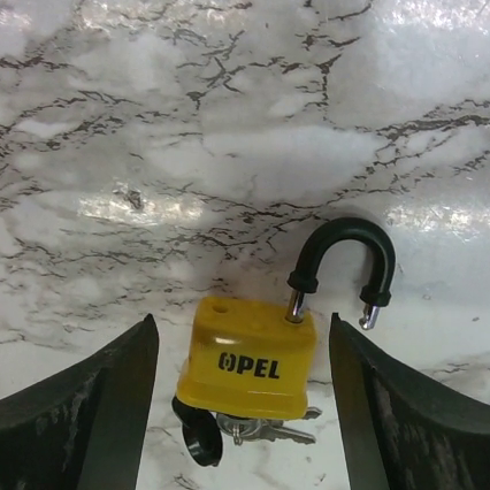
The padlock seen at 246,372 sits 1.7 cm from the gripper's fingertips.
